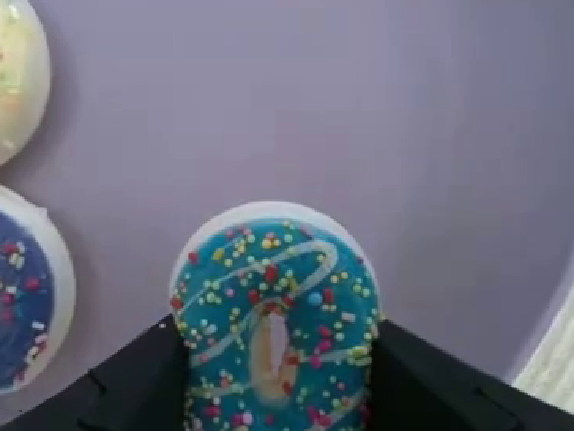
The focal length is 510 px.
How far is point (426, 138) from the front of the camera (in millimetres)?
126

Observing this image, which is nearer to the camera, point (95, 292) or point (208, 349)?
point (208, 349)

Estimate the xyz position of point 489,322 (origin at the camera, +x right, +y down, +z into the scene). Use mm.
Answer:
(46, 25, 120)

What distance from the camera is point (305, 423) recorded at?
0.09 metres

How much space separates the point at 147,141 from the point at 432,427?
0.282 ft

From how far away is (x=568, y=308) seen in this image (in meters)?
0.14

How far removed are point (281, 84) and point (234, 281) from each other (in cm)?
5.7

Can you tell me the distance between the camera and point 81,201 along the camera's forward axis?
0.383 ft

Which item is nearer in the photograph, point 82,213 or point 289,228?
point 289,228

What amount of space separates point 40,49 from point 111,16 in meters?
0.02

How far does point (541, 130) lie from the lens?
0.12 m

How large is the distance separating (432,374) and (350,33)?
8.3 centimetres

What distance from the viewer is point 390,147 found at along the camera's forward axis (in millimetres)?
127

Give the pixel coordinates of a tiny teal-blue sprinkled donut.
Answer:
(270, 349)

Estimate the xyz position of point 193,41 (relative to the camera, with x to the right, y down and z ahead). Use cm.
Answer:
(-2.2, -4.1, 12.1)

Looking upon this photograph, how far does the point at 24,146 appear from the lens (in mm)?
108

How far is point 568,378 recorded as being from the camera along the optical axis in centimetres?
14.5
